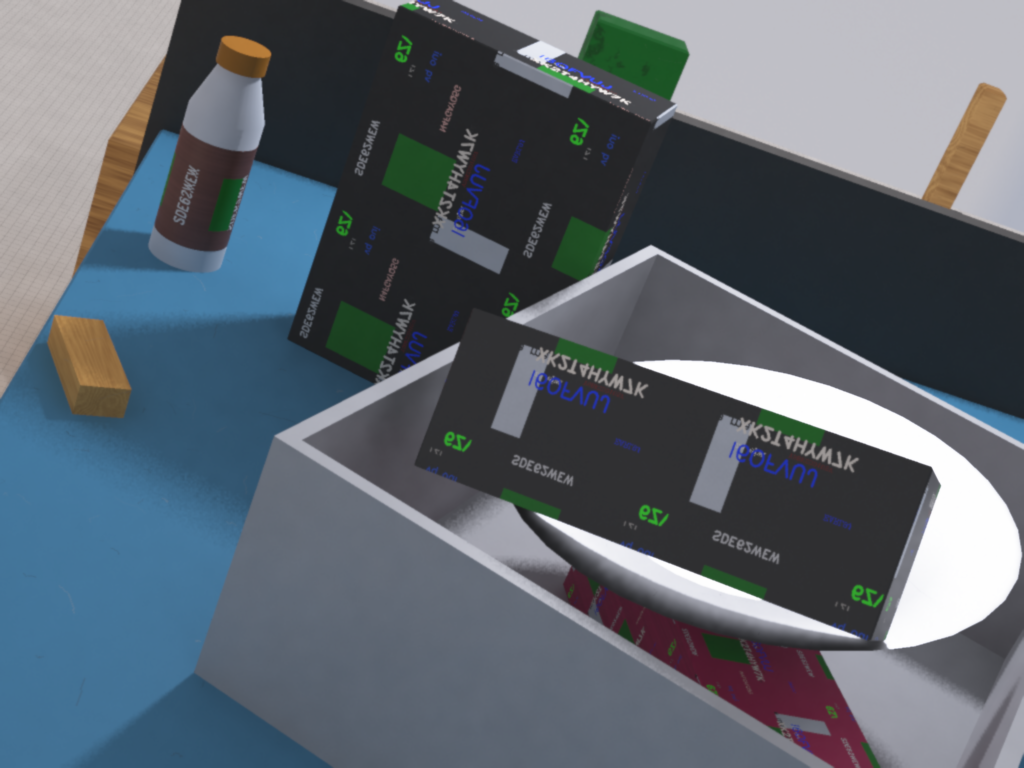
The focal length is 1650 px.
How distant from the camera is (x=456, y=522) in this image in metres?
0.864

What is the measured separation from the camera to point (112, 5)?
418.3 cm

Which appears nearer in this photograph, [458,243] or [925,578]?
[925,578]

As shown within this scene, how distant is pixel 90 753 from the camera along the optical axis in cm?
63.0

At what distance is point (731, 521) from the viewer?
2.115 feet

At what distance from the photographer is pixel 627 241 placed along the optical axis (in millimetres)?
1239

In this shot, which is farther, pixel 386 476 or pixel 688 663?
pixel 386 476

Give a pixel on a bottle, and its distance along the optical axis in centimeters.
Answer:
(212, 160), 98.1 centimeters

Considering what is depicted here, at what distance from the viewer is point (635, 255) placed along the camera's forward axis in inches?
37.80

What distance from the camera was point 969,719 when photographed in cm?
87.4

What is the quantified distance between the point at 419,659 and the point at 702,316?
0.395 metres

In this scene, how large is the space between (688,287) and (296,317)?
232 millimetres

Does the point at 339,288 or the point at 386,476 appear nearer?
the point at 386,476

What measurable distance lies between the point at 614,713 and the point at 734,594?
0.144 m

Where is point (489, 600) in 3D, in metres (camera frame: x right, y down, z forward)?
(-0.008, 0.081, 0.616)

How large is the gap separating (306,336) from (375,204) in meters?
0.096

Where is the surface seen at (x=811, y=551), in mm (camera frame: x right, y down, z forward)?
(115, 64, 634)

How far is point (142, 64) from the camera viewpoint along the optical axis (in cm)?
388.9
